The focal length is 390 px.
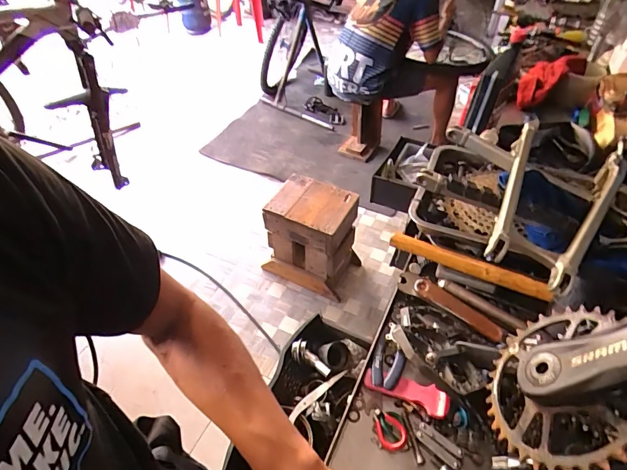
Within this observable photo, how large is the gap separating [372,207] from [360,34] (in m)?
0.821

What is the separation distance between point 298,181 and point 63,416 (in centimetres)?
140.1

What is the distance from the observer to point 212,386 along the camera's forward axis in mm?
396

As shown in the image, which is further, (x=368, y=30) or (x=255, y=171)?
(x=255, y=171)

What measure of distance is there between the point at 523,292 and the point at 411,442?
285 mm

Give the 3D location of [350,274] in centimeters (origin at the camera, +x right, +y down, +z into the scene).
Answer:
(16.8, 17.6, 177.2)

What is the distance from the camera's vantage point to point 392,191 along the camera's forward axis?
4.457 ft

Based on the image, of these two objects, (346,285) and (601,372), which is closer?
(601,372)

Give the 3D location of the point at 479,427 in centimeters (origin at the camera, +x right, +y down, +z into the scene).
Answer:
(22.1, 25.6, 52.2)

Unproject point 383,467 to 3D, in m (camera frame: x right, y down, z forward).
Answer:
(0.091, 0.305, 0.513)

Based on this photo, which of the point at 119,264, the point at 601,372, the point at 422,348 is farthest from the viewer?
the point at 422,348

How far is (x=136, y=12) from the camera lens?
212.1cm

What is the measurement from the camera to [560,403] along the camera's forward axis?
11.78 inches

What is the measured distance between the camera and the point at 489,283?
65.0cm

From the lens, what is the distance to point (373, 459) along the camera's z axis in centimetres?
52.0

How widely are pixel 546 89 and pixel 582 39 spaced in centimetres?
52.0

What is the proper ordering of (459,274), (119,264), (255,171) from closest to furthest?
(119,264), (459,274), (255,171)

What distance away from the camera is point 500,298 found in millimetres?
648

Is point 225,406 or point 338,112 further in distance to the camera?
point 338,112

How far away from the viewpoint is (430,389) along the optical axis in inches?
22.08

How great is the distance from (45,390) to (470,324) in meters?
0.565

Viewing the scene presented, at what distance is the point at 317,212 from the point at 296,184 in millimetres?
172

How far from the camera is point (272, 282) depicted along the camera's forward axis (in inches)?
69.02
